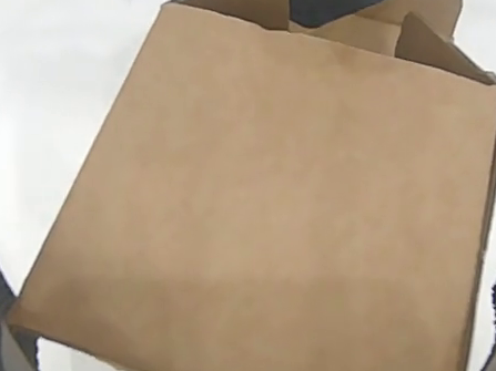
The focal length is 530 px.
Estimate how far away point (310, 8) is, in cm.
16.0
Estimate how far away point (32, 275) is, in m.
0.099
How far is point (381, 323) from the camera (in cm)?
9.3
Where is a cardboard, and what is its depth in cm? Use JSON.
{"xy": [269, 236], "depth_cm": 10.0}
